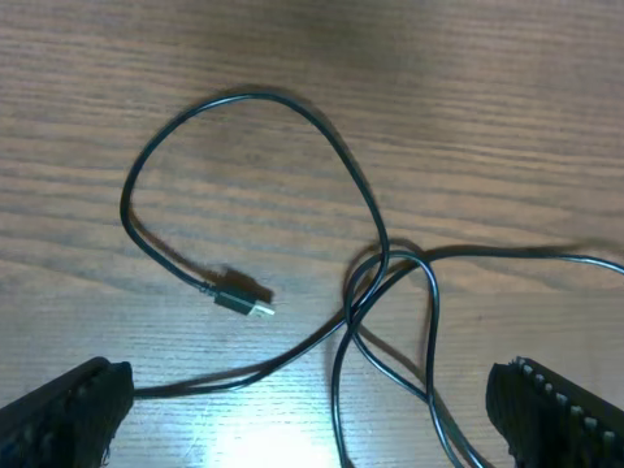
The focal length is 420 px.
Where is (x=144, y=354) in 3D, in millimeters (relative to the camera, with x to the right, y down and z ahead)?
(-96, 69, 241)

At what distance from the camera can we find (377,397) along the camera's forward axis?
0.864ft

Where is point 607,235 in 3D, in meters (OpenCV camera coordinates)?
(0.198, 0.001, 0.279)

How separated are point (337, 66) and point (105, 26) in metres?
0.128

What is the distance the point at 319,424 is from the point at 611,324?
0.209 meters

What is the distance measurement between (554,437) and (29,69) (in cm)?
27.3

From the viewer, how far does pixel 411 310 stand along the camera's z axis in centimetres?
26.3

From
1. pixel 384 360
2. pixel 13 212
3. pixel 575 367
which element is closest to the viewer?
pixel 13 212

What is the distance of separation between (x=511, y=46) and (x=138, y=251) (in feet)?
0.841

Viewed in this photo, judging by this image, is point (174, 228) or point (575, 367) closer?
point (174, 228)

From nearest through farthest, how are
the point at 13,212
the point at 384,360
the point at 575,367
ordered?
1. the point at 13,212
2. the point at 384,360
3. the point at 575,367

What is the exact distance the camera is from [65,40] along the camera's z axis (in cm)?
22.4

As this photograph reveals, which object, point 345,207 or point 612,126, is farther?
point 612,126

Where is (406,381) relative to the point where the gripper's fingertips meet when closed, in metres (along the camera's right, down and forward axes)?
(0.055, 0.051, 0.146)

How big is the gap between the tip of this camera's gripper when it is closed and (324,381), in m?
0.172

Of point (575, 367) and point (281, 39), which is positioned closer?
point (281, 39)

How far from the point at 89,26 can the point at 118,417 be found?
21.3 centimetres

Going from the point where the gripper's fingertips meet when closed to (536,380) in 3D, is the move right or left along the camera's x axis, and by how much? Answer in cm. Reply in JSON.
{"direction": "right", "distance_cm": 4.5}

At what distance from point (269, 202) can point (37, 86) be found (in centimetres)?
13.8

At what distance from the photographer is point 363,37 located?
24.6 cm

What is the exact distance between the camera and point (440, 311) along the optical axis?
265mm

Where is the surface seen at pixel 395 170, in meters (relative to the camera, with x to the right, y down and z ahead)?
(0.051, -0.038, 0.255)

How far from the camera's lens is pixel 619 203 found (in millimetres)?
279

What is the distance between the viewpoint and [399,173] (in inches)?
10.05

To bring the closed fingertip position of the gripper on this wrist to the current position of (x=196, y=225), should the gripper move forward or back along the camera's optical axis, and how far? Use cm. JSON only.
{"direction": "forward", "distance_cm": 14.5}

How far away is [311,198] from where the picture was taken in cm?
24.9

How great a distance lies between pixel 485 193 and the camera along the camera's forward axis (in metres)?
0.264
